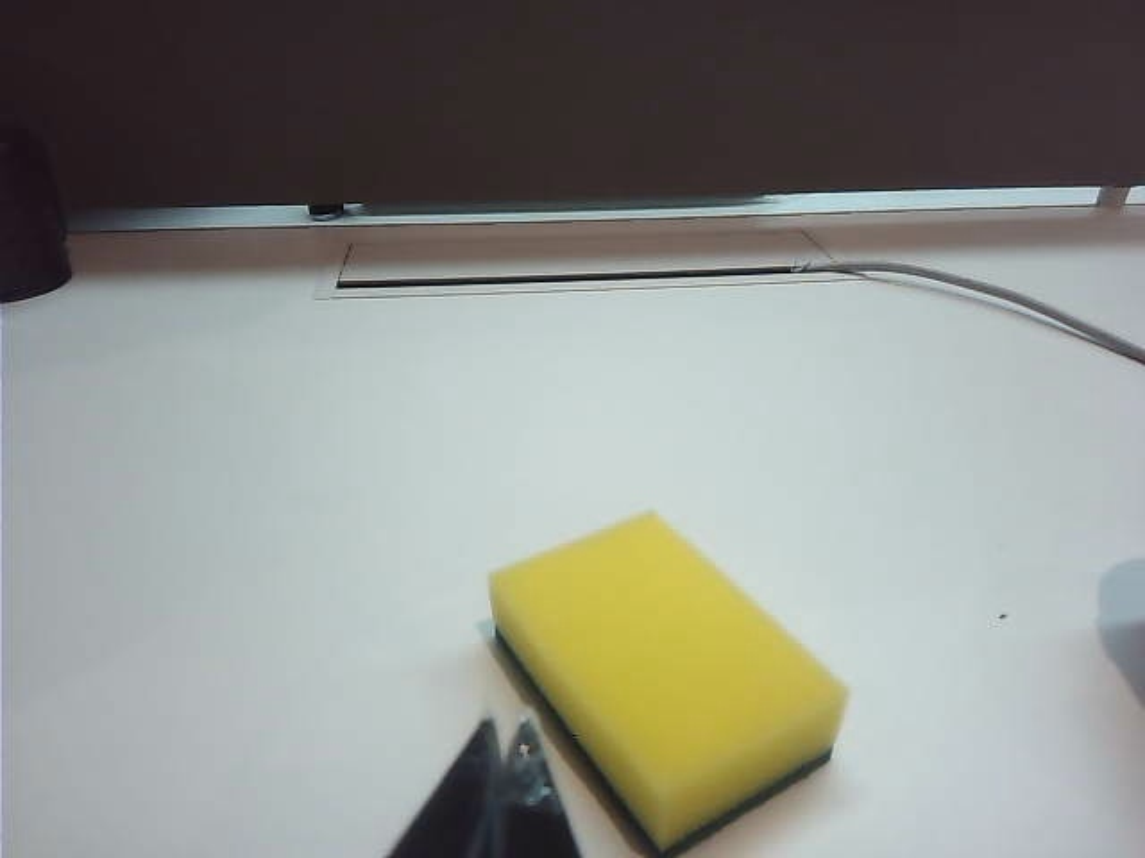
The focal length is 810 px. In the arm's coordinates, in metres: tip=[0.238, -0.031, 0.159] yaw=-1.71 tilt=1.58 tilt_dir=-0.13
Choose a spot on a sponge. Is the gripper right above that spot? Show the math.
Sponge: pixel (686, 692)
Going straight down, the gripper lands: below the picture
Offset right in the picture ≈ 0.039 m
Offset up in the picture ≈ 0.111 m
Picture right, in the arm's axes = (cos(yaw), sin(yaw)) = (cos(-1.71), sin(-1.71)) = (-0.139, -0.990)
Picture up, in the arm's axes = (-sin(yaw), cos(yaw)) = (0.990, -0.139)
Move = offset right × picture right + offset up × picture up = 0.039 × (-0.139, -0.990) + 0.111 × (0.990, -0.139) = (0.104, -0.054) m
New position = tip + move = (0.238, -0.031) + (0.104, -0.054) = (0.342, -0.085) m
Length of the move = √(0.104² + (-0.054)²) = 0.117 m
Lined up (within 0.02 m)? 0.117 ≥ 0.02, so no
